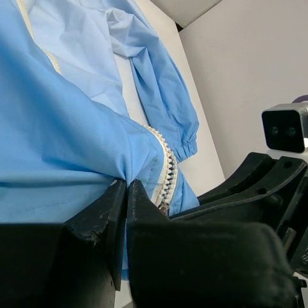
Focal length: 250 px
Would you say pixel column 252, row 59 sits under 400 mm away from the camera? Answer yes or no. no
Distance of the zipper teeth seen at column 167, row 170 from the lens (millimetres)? ~161 mm
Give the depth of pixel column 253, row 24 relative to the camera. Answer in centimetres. ~76.7 cm
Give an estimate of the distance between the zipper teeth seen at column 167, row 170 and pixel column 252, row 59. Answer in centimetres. ~72.9 cm
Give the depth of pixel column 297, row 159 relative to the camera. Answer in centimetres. ~20.4 cm
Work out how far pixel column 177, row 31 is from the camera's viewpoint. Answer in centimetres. ~86.6 cm
